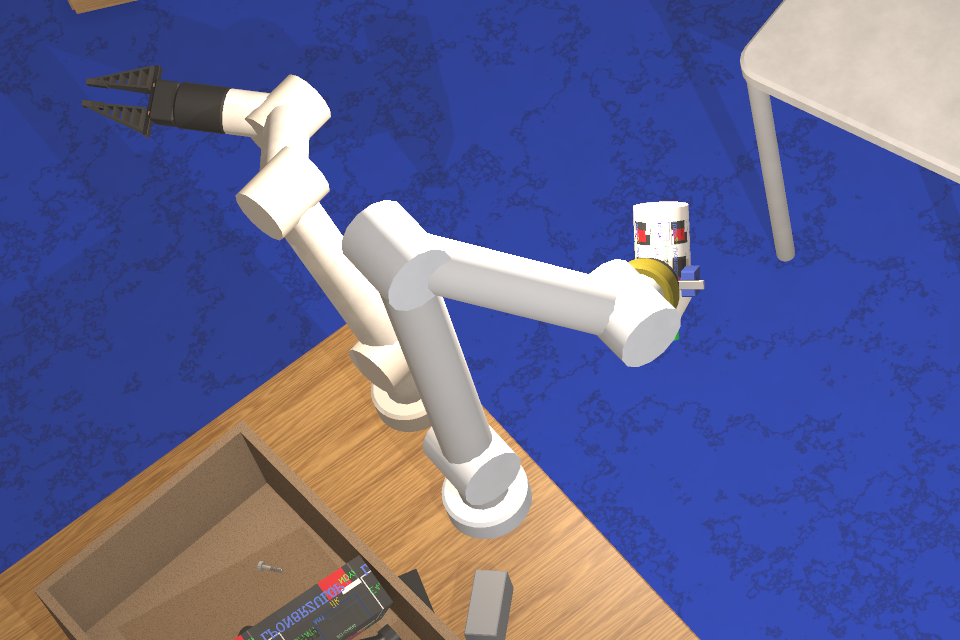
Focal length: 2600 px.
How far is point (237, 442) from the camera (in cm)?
295.0
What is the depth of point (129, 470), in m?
3.931
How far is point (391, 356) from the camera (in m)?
2.933
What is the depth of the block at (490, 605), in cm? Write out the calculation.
Actual size ≈ 4.4 cm
Endpoints: (470, 602), (509, 609)
Apparent size = √((509 - 470)² + (609 - 602)²) = 40 px
Depth = focal length · actual size / apparent size = 2600 · 4.4 / 40 = 286.0 cm
